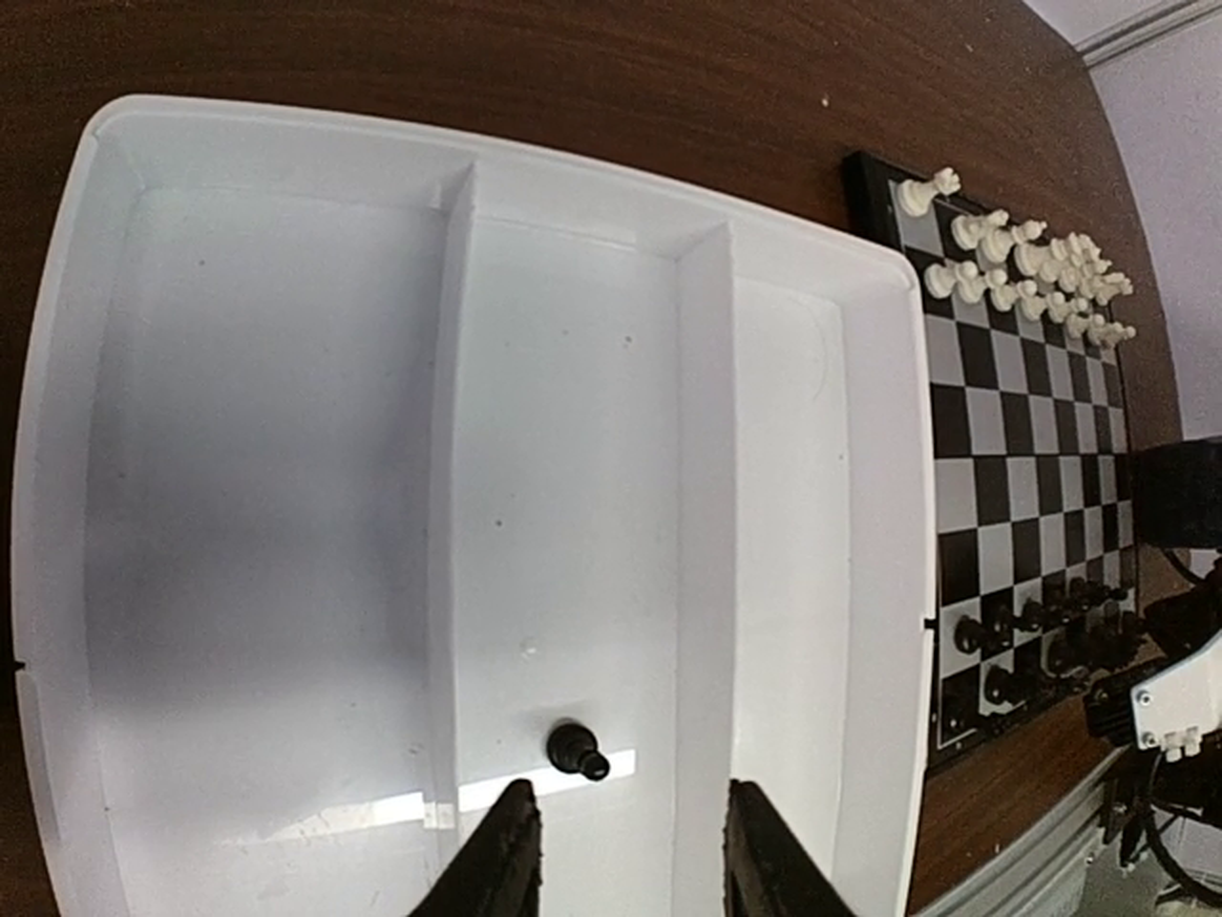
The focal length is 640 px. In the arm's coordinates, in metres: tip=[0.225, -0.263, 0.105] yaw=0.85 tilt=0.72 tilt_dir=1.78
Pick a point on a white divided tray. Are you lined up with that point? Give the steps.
White divided tray: at (440, 444)
Where the gripper would land, going straight down: (487, 699)
Gap right in the image ≈ -0.016 m
Gap up in the image ≈ 0.071 m
Image right, in the arm's axes = (cos(yaw), sin(yaw)) = (cos(0.85), sin(0.85)) = (0.660, 0.751)
Image up, in the arm's axes = (-sin(yaw), cos(yaw)) = (-0.751, 0.660)
Move = gap right × image right + gap up × image up = -0.016 × (0.660, 0.751) + 0.071 × (-0.751, 0.660) = (-0.064, 0.035) m
Goal = tip + move = (0.225, -0.263) + (-0.064, 0.035) = (0.161, -0.228) m
Length of the move = √((-0.064)² + 0.035²) = 0.073 m
Lined up (within 0.02 m)? 0.073 ≥ 0.02, so no
